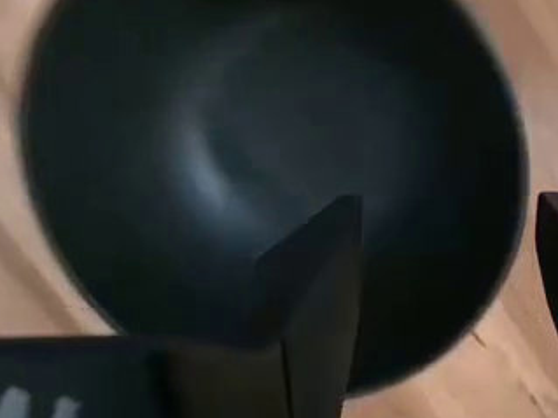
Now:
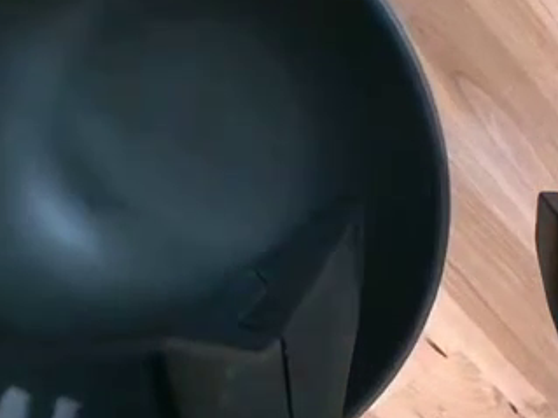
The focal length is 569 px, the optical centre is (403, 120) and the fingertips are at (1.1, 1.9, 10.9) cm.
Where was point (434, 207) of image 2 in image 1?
[514, 204]
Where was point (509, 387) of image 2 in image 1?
[532, 380]
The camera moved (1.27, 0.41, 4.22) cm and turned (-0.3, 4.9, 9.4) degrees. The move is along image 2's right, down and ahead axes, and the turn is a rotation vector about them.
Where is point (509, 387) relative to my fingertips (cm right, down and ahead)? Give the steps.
Same point in image 1: (532, 380)
Lens distortion: small
Without the rotation = (532, 380) rotated by (0.3, -4.9, -9.4) degrees = (521, 352)
Disparity in y = 352 - 387 = -35 px
Pixels from centre = 352 - 120 = 232 px
Depth = (focal length * move down - pixels from centre * move ahead) / disparity = (569 * 0.41 - 232 * 4.22) / (-35) = (233.29 - 979.04) / (-35) = -745.75 / (-35) = 21.3 cm
Right of the camera = (x - centre x) * depth / focal length = (509 - 403) * 21.3 / 569 = 4.0 cm
Down from the camera = (y - centre y) * depth / focal length = (387 - 120) * 21.3 / 569 = 10.0 cm
Offset = (right, down, depth) - fingertips = (4.0, 10.0, 21.3) - (1.1, 1.9, 10.9) = (2.9, 8.1, 10.4) cm
Between the fingers? no
